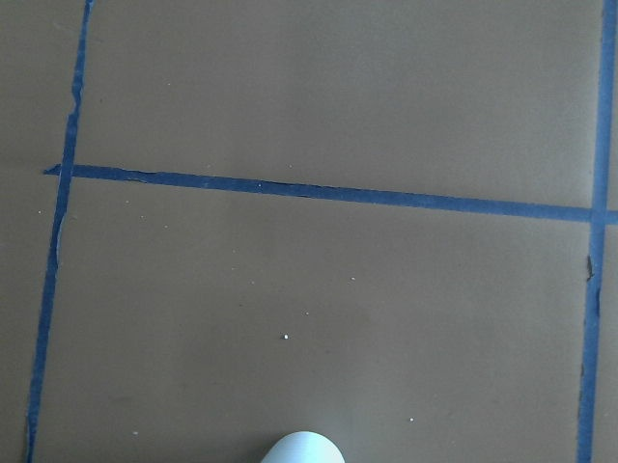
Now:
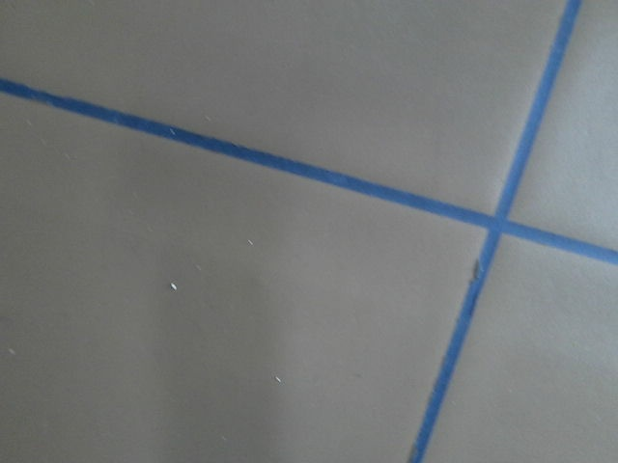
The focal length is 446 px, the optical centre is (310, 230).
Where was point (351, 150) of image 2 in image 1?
[433, 171]
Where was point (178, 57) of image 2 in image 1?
[255, 118]
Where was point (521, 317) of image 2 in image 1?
out of view
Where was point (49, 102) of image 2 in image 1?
[143, 180]
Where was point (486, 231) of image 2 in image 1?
[588, 224]
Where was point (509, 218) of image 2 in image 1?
[608, 208]
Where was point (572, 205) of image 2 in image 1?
out of view
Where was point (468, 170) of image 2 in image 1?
[554, 168]
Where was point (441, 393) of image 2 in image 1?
[587, 407]
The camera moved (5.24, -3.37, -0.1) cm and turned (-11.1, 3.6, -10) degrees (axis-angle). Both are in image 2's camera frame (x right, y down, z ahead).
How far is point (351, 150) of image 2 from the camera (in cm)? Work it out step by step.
Match in image 1: (433, 171)
Lens distortion: small
With the camera's turn undone = (433, 171) rotated by (11.1, -3.6, 10) degrees = (424, 103)
Disparity in x = 424 − 351 = 73 px
Pixels from centre = 424 − 310 = 114 px
Depth = (focal length × move right − pixels from centre × move ahead) ÷ disparity = (446 × 5.24 − 114 × (-0.1)) ÷ 73 = (2337.04 − (-11.4)) ÷ 73 = 2348.44 ÷ 73 = 32.2 cm
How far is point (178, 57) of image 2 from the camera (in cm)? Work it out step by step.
Match in image 1: (255, 118)
Lens distortion: small
With the camera's turn undone = (255, 118) rotated by (11.1, -3.6, 10) degrees = (251, 8)
Disparity in x = 251 − 178 = 73 px
Pixels from centre = 251 − 310 = -59 px
Depth = (focal length × move right − pixels from centre × move ahead) ÷ disparity = (446 × 5.24 − (-59) × (-0.1)) ÷ 73 = (2337.04 − 5.9) ÷ 73 = 2331.14 ÷ 73 = 31.9 cm
